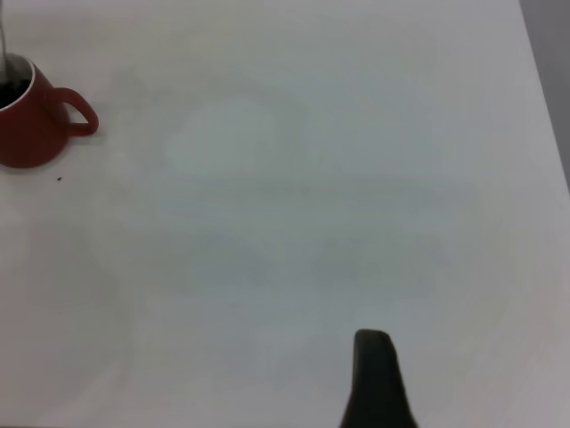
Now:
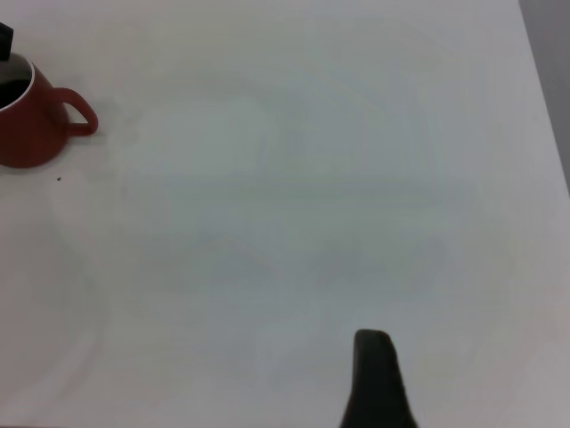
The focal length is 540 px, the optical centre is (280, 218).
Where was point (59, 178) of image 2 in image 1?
[59, 178]
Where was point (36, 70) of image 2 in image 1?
[37, 70]
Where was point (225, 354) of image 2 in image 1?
[226, 354]
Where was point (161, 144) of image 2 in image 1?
[161, 144]
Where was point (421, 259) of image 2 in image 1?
[421, 260]
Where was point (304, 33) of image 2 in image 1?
[304, 33]
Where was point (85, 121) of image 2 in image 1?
[86, 121]
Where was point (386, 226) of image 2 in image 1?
[387, 227]
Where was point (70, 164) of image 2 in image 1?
[71, 164]
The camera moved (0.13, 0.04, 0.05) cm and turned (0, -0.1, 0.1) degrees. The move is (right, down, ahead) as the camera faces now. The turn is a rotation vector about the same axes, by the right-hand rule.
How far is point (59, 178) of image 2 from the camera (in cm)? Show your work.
Match in image 1: (59, 178)
Lens distortion: small
Corrected for the turn = (59, 178) rotated by (0, 0.1, -0.1) degrees = (60, 178)
Parallax in x = 60 − 59 = 1 px, too small to triangulate
Depth ≈ 57.2 cm
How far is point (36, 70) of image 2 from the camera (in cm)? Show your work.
Match in image 1: (37, 70)
Lens distortion: small
Corrected for the turn = (37, 70) rotated by (0, 0.1, -0.1) degrees = (38, 71)
Parallax in x = 38 − 36 = 2 px, too small to triangulate
Depth ≈ 52.9 cm
